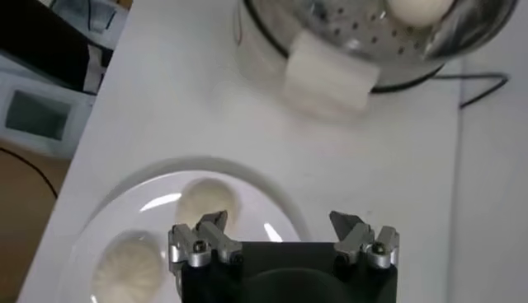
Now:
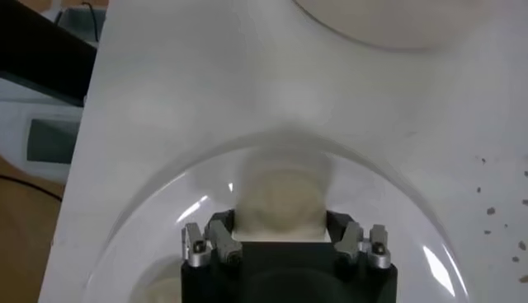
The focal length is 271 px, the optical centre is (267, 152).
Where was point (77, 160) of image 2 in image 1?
[77, 157]
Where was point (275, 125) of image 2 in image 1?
[217, 155]
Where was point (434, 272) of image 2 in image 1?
hidden
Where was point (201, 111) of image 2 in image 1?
[169, 137]
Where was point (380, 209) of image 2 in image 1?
[273, 221]
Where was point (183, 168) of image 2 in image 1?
[150, 174]
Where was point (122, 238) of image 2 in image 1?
[103, 215]
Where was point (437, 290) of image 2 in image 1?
hidden
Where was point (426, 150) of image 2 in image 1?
[313, 187]
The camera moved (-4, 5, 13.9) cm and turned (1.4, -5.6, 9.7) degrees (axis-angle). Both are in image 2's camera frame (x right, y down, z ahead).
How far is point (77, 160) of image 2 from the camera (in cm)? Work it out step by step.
Same point in image 1: (77, 157)
Lens distortion: small
Without the rotation = (77, 157) rotated by (-1.4, 5.6, -9.7) degrees = (117, 191)
Shift in x = 117 − 77 = 40 px
Pixels from centre = 117 − 267 = -150 px
Depth = (focal length × move right − pixels from centre × move ahead) / shift = (271 × (-4) − (-150) × 13.9) / 40 = (-1084 − (-2085)) / 40 = 1001 / 40 = 25.0 cm
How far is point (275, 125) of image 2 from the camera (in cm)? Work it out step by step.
Same point in image 1: (217, 155)
Lens distortion: small
Without the rotation = (217, 155) rotated by (-1.4, 5.6, -9.7) degrees = (246, 168)
Shift in y = 168 − 125 = 43 px
Pixels from centre = 168 − 152 = 16 px
Depth = (focal length × move down − pixels from centre × move ahead) / shift = (271 × 5 − 16 × 13.9) / 43 = (1355 − 222.4) / 43 = 1132.6 / 43 = 26.3 cm
